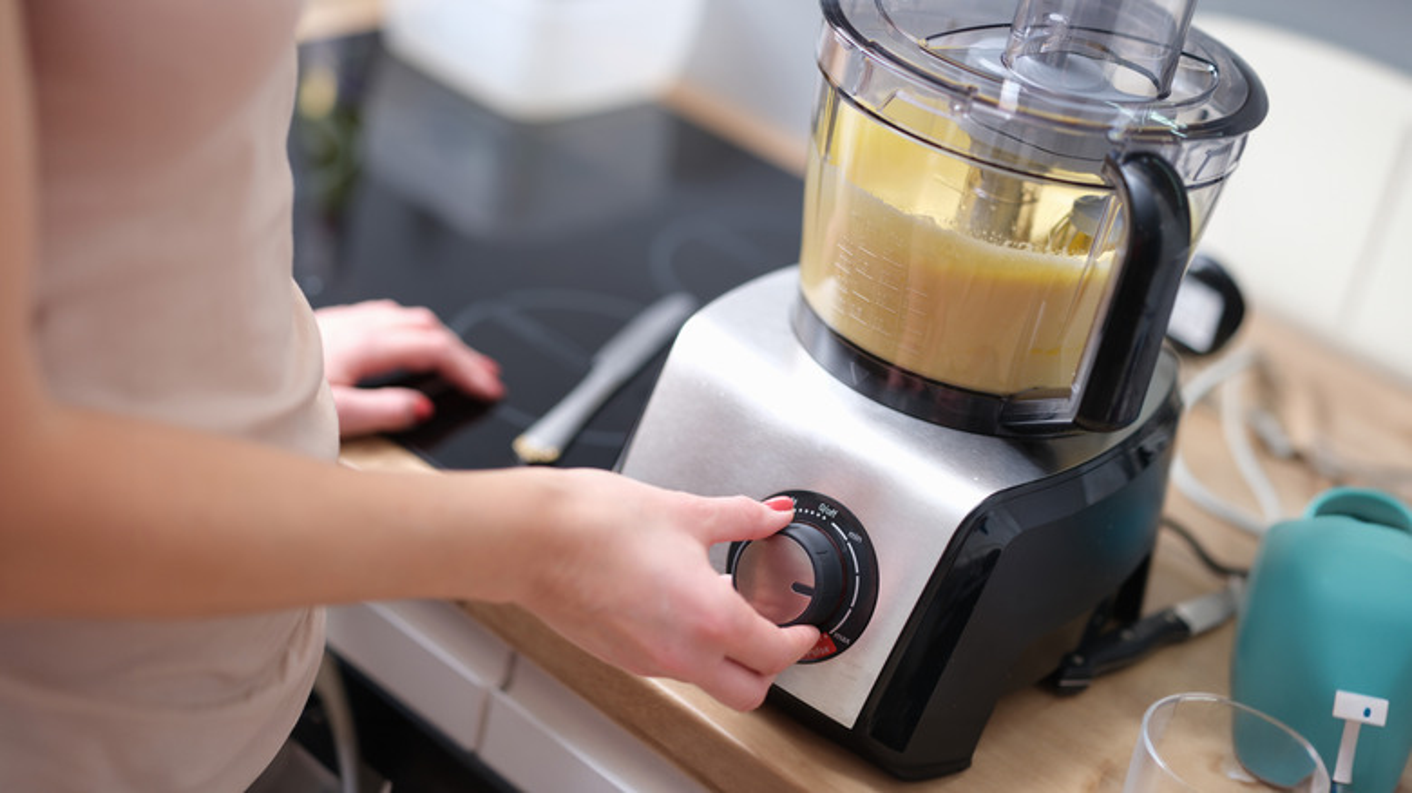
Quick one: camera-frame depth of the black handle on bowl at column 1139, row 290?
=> I'd say 1.079 m.
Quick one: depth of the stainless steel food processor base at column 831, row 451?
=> I'd say 1.163 m.
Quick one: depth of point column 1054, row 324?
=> I'd say 1.167 m.
